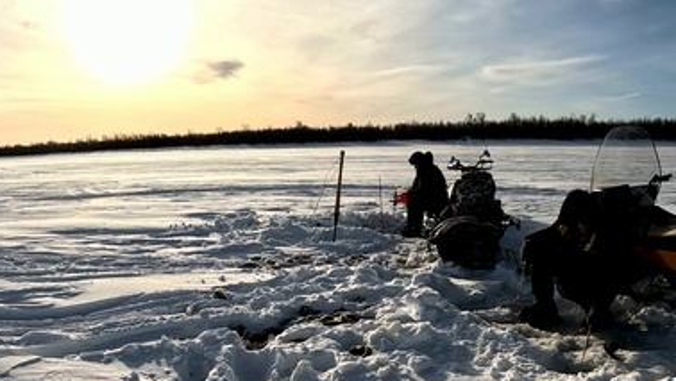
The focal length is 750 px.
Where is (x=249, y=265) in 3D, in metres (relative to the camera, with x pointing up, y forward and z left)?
(-0.99, 9.87, 1.16)

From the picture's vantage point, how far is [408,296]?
24.5 feet

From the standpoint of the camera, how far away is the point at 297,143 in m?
48.4

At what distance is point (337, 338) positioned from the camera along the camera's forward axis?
6295mm

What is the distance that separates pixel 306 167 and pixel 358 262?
61.4 ft

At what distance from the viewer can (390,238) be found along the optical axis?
466 inches

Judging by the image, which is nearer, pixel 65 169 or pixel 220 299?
pixel 220 299

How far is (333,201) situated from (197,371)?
1157cm

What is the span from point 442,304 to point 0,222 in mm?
10485

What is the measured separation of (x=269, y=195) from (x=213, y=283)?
34.0 ft

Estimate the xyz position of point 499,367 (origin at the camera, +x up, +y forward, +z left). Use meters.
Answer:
(-1.32, 5.49, -1.20)

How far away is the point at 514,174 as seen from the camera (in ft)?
75.4

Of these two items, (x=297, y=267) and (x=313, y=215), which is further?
(x=313, y=215)

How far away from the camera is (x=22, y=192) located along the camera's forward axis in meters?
21.4

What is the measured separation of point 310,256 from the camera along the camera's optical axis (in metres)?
10.6

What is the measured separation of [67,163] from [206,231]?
26405mm

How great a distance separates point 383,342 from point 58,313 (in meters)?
3.40

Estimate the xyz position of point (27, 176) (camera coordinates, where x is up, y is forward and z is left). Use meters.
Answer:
(0.53, 28.38, 11.61)

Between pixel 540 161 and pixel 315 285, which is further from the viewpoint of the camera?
pixel 540 161

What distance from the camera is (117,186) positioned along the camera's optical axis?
22.3 m

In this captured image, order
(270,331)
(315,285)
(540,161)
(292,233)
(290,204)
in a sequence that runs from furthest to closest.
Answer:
(540,161), (290,204), (292,233), (315,285), (270,331)

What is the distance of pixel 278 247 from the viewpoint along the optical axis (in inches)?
442

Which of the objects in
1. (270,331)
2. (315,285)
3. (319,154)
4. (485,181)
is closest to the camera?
(270,331)
